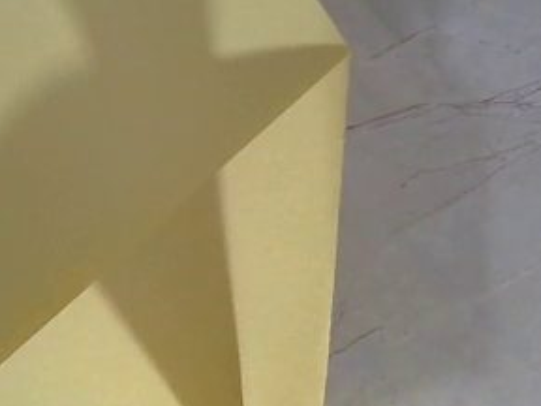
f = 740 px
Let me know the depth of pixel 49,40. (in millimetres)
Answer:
108 millimetres
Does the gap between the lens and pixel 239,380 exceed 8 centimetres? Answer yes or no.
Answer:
yes
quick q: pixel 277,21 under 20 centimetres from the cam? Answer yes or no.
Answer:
yes
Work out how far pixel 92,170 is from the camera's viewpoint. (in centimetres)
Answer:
11.0 centimetres
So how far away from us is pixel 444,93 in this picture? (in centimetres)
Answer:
12.4 centimetres
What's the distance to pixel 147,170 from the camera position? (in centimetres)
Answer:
10.8 centimetres
